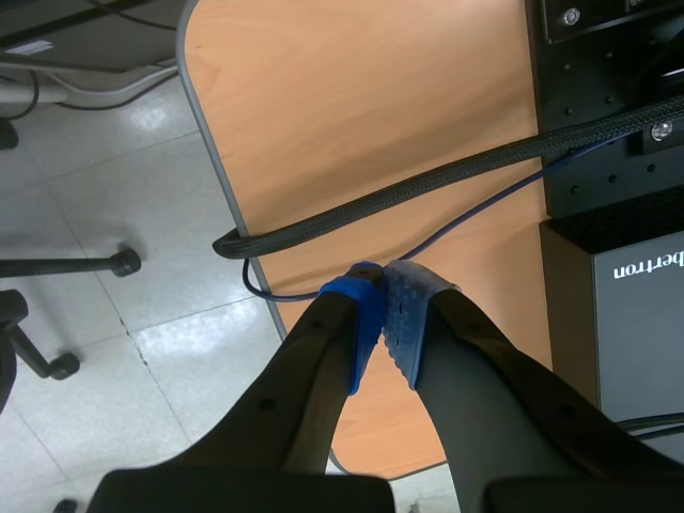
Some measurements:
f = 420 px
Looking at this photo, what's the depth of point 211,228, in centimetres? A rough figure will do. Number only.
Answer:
108
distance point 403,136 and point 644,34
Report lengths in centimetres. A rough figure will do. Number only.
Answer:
17
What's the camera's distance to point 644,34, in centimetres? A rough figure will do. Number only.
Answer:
28
